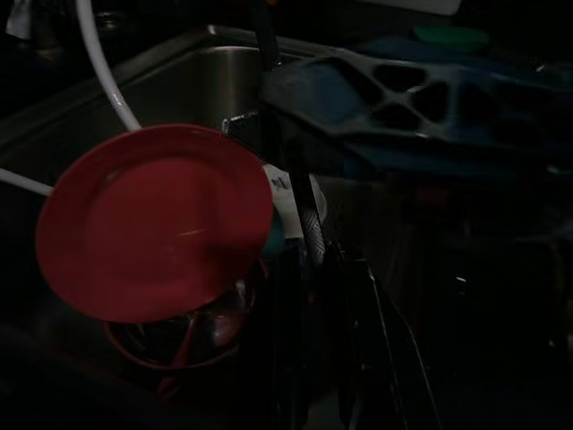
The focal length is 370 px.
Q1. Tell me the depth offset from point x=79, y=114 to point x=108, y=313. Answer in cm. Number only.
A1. -7.4

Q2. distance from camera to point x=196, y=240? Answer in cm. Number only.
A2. 35.0

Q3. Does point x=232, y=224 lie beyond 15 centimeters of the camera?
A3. yes

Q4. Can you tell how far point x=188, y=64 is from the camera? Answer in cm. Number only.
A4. 49.3

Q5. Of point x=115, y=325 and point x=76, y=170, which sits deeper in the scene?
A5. point x=115, y=325

